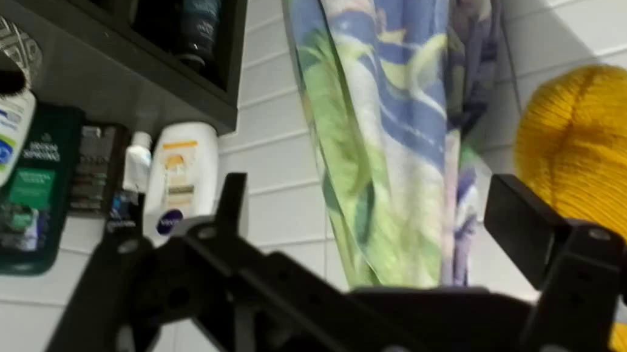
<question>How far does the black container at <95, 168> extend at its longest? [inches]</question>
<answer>Roughly 5.4 in</answer>
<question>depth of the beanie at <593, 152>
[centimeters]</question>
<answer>Roughly 26.1 cm</answer>
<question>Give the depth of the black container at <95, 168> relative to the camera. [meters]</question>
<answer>Roughly 0.639 m</answer>
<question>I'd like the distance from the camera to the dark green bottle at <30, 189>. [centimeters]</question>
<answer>Roughly 55.9 cm</answer>
